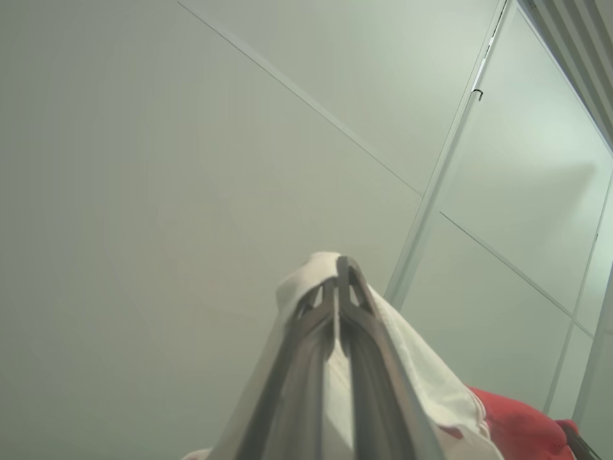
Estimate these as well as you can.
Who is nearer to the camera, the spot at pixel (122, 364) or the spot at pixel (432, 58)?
the spot at pixel (122, 364)

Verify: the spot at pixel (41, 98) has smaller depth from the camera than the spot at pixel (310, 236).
yes

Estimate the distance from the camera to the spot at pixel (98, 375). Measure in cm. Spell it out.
forty-three centimetres

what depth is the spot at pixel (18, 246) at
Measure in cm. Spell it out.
forty centimetres

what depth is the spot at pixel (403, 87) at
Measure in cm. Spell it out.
sixty-two centimetres

